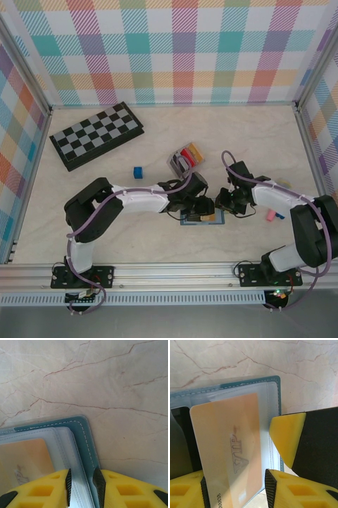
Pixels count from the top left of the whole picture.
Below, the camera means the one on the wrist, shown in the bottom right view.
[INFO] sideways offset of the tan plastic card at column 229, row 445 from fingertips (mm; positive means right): -6
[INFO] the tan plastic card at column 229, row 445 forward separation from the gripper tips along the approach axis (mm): 6
